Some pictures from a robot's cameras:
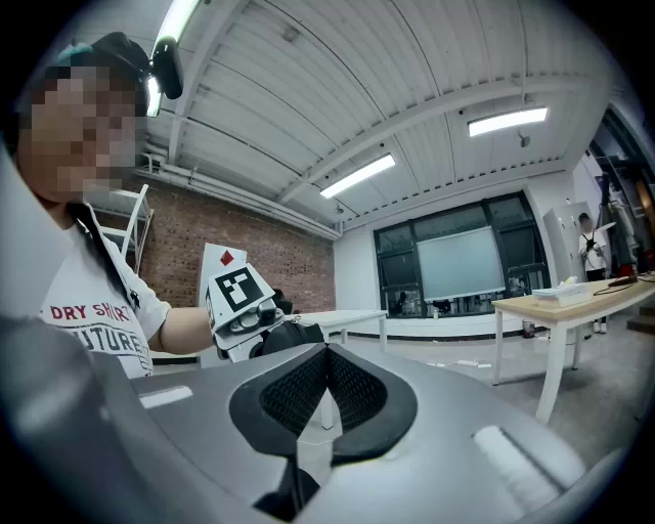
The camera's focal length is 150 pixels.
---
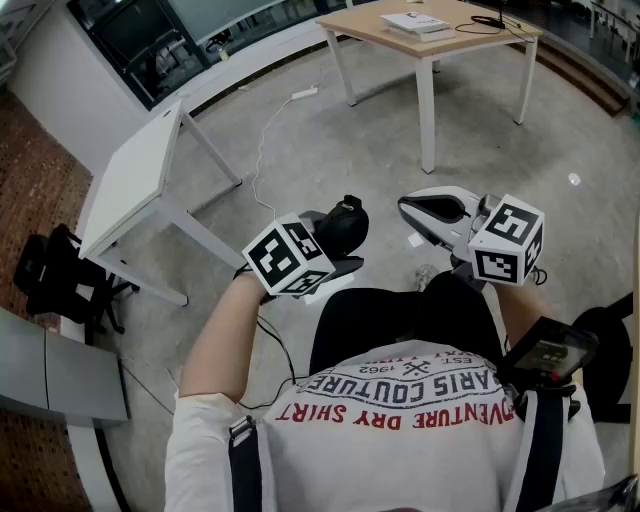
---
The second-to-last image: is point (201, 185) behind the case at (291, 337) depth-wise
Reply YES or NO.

YES

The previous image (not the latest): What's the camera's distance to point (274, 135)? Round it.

about 1.6 m

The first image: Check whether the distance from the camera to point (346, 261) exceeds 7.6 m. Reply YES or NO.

NO

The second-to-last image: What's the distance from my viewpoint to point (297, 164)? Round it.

about 2.2 m

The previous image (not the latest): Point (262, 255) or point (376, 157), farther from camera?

point (262, 255)

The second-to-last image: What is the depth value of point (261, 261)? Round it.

about 2.7 m

